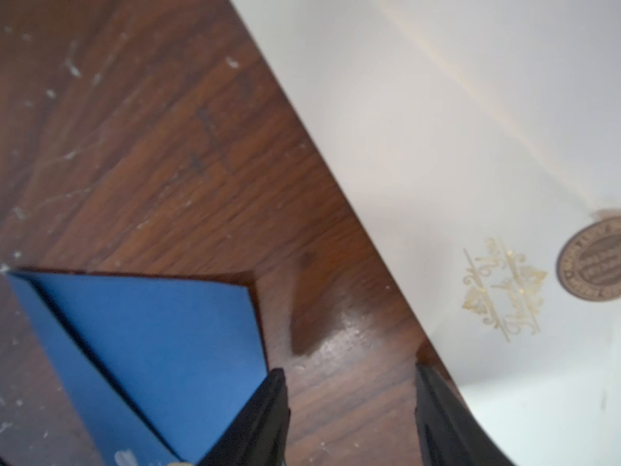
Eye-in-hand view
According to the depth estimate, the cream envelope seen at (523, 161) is 0.069 m from the camera.
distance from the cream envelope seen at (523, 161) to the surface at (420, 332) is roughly 0.062 m
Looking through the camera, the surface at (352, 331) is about 0.101 m away.
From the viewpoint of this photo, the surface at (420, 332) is 0.093 m away.
